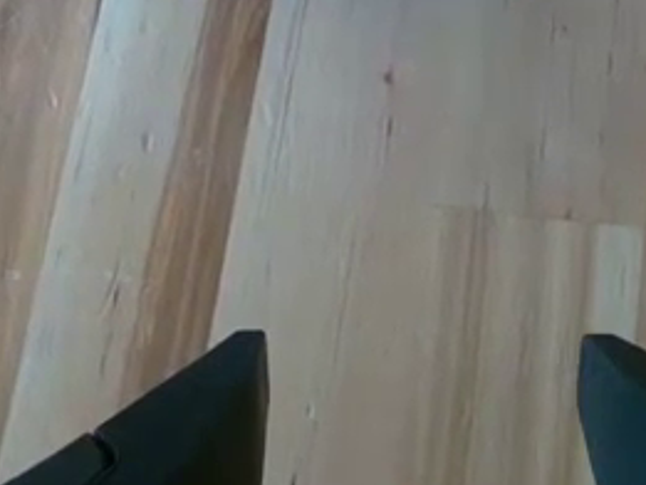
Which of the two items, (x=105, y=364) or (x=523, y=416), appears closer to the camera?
(x=523, y=416)

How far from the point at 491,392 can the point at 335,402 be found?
0.106ft

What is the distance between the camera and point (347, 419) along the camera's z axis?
166mm

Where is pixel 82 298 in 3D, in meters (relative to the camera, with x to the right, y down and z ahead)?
(-0.055, 0.013, 0.185)

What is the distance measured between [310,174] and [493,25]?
0.173ft

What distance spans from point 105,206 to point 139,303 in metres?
0.025

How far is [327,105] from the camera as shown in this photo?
182 millimetres

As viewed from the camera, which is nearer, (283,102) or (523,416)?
(523,416)

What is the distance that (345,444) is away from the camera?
0.543 ft

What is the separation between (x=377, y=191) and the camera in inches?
6.91

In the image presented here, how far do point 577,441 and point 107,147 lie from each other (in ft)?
0.407

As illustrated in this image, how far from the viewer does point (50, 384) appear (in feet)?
0.598

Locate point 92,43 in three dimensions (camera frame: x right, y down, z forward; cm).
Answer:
(-5.7, -4.9, 19.9)

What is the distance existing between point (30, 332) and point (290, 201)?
6.7 cm

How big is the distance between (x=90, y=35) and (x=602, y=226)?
0.130m

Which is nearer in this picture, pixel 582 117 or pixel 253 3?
pixel 582 117

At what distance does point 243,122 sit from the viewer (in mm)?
186

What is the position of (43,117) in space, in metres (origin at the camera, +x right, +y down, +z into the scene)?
(-0.068, -0.031, 0.198)

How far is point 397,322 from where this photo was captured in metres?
0.168

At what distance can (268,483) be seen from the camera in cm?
16.7

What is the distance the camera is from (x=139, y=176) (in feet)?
0.618
